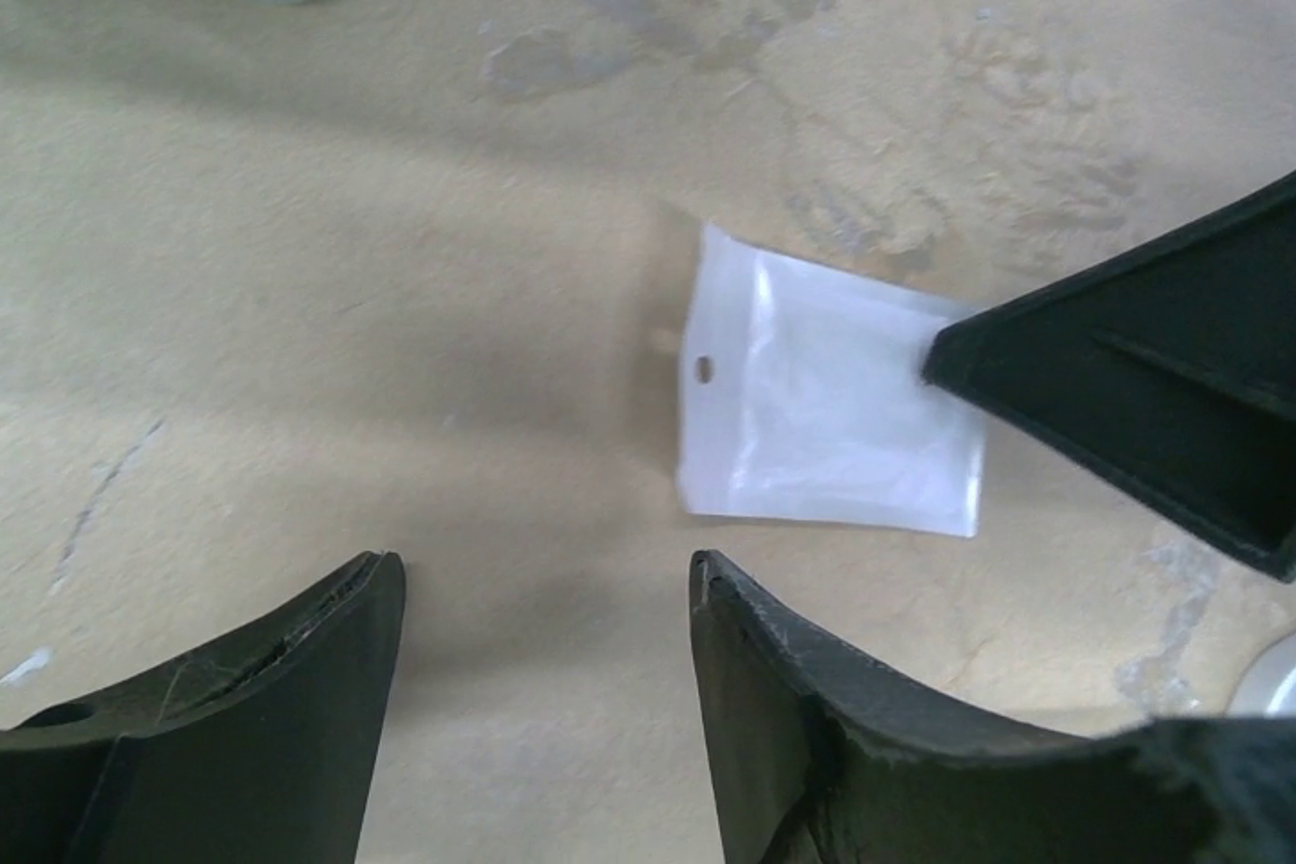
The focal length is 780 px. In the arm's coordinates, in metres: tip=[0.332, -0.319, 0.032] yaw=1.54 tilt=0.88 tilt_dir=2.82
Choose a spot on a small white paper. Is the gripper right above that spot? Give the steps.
Small white paper: at (823, 440)
Where the gripper would land: (519, 556)
Error right in the picture ≈ 0.075 m
Error up in the picture ≈ 0.025 m
Picture right, in the arm's axes = (cos(yaw), sin(yaw)) = (cos(1.54), sin(1.54)) = (0.031, 1.000)
Picture up, in the arm's axes = (-sin(yaw), cos(yaw)) = (-1.000, 0.031)
Move = error right · picture right + error up · picture up = 0.075 · (0.031, 1.000) + 0.025 · (-1.000, 0.031) = (-0.023, 0.076) m
New position = tip + move = (0.332, -0.319) + (-0.023, 0.076) = (0.309, -0.243) m
Distance to move = √((-0.023)² + 0.076²) = 0.079 m
Lined up (within 0.02 m)? 0.079 ≥ 0.02, so no
